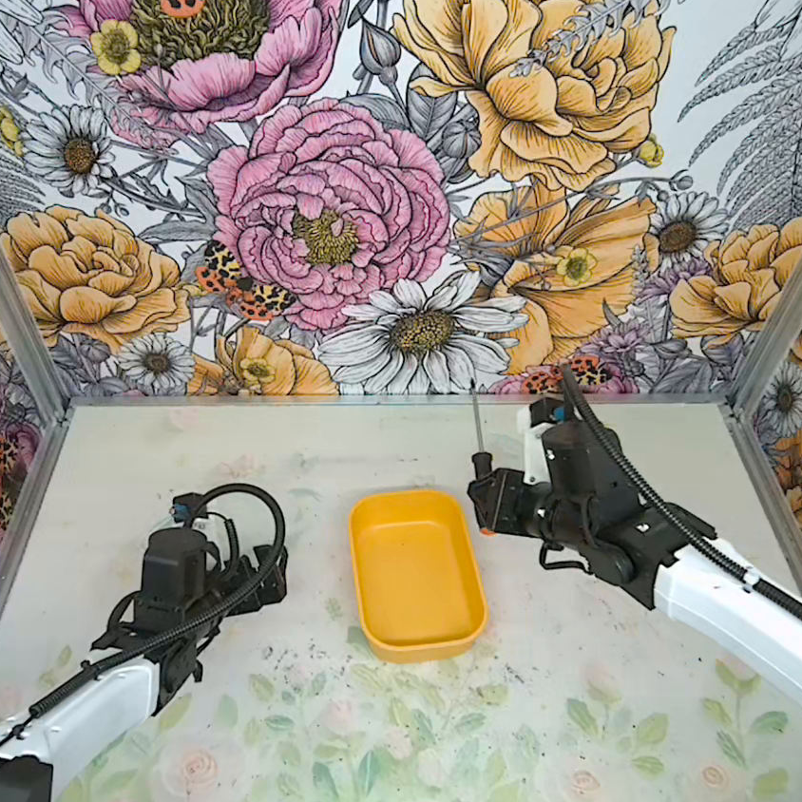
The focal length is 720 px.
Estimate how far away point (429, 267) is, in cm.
108.2
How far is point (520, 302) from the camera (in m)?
1.130
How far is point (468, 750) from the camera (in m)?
0.865
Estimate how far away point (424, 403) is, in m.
1.286
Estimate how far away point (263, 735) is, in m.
0.875
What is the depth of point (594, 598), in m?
1.000
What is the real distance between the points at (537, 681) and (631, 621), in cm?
16.2
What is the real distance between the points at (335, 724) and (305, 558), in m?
0.246
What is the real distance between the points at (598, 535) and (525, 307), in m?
0.597
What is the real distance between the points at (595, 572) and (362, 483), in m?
0.549
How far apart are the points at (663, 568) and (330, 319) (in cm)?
72.8
